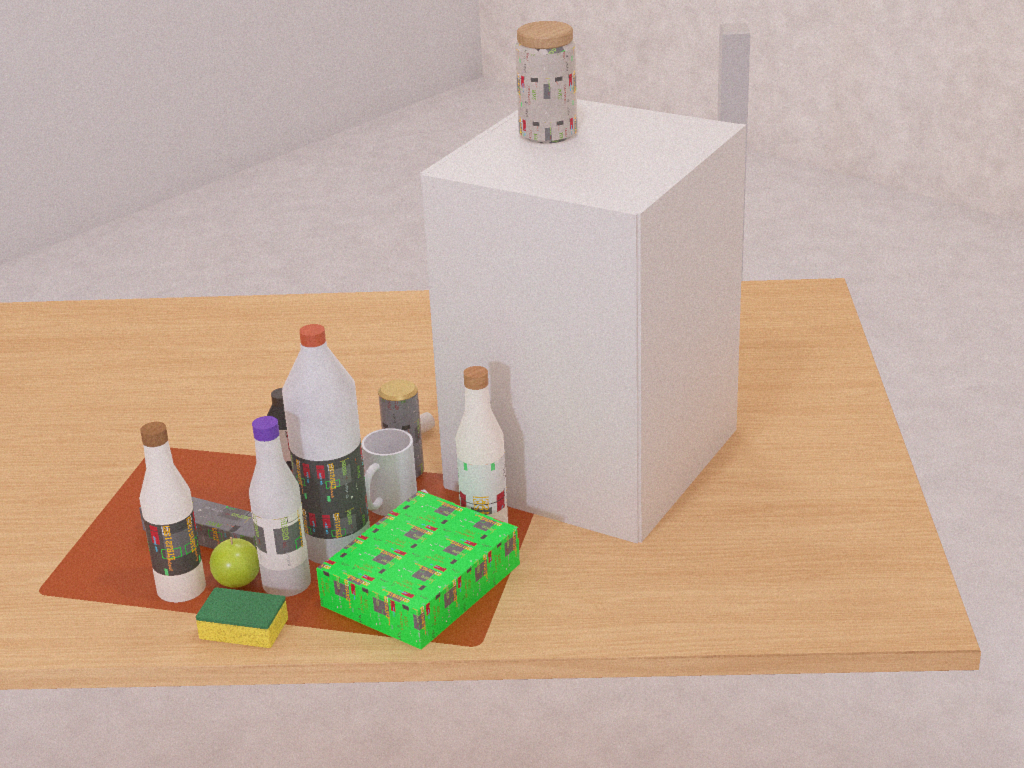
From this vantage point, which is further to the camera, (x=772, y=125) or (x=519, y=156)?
(x=772, y=125)

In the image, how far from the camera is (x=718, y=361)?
214.2 cm

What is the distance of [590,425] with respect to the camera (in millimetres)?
1988

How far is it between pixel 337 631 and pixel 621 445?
1.347 feet

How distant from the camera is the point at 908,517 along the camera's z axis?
6.769 ft

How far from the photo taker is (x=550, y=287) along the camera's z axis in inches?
75.68

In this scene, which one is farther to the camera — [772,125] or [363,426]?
[772,125]

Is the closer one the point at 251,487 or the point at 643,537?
the point at 251,487

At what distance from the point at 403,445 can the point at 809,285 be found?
0.854 meters

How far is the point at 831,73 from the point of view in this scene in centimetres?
482.8

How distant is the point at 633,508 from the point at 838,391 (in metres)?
0.485

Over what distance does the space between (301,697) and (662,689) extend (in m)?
0.655

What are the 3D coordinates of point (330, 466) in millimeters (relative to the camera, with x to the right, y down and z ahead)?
(-220, 100, 1954)

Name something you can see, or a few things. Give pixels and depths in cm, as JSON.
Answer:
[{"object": "sponge", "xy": [242, 617], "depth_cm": 188.3}, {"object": "box", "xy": [419, 568], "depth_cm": 191.4}]

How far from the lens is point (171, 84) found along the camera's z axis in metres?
4.863

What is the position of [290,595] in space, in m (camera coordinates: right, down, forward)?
(-0.271, 0.259, 1.972)

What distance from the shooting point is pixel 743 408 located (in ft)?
7.598

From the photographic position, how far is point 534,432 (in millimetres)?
2040
